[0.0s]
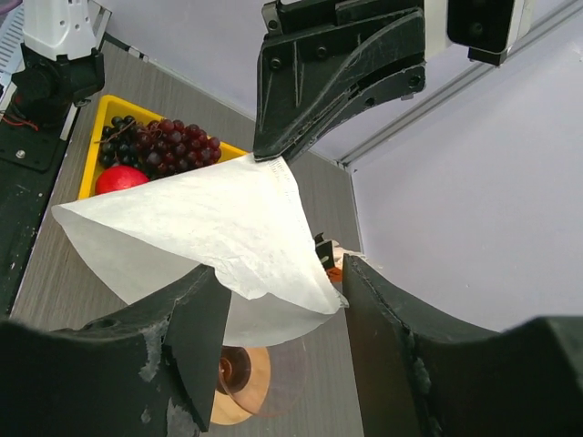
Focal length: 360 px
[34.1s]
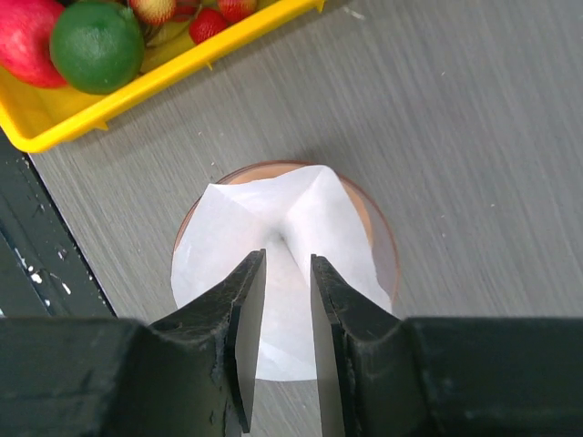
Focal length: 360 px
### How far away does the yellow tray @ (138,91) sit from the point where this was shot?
30.7 cm.

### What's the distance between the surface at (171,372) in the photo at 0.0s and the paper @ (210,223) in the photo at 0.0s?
7.7 cm.

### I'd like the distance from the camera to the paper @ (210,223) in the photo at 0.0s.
14.5 cm.

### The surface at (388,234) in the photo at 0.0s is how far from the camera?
94.4 cm.

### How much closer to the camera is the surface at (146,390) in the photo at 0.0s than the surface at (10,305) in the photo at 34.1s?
32.4 cm.

